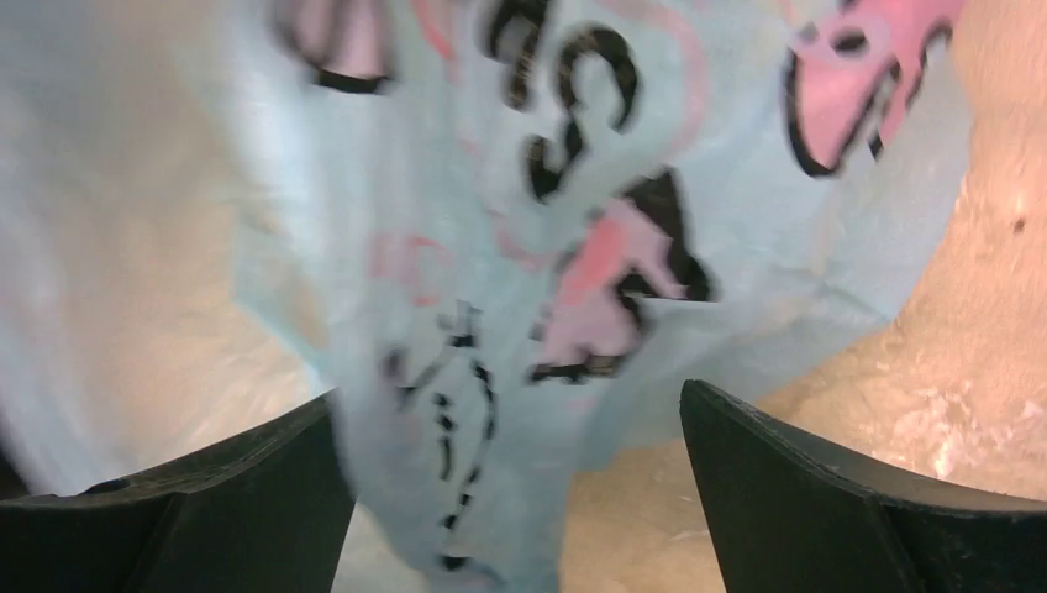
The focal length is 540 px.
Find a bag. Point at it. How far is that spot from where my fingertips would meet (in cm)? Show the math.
Where the fingertips would meet: pixel (526, 399), depth ≈ 14.8 cm
Bag: pixel (601, 198), depth ≈ 17.5 cm
Ahead = object depth − fingertip depth = 17.5 − 14.8 = 2.7 cm
Right of the fingertips ≈ 2.4 cm
Down from the fingertips ≈ -6.1 cm
Straight-line distance = √(ahead² + right² + down²) = √(2.7² + 2.4² + (-6.1)²) = 7.1 cm
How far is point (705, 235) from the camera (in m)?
0.170
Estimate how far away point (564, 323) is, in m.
0.185
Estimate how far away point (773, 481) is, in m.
0.091
